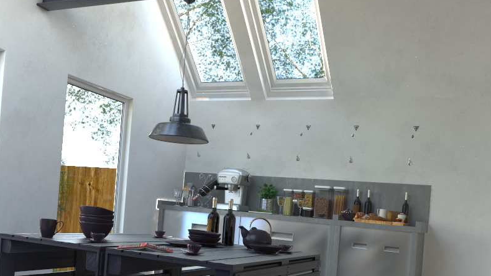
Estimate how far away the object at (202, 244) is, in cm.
378.9
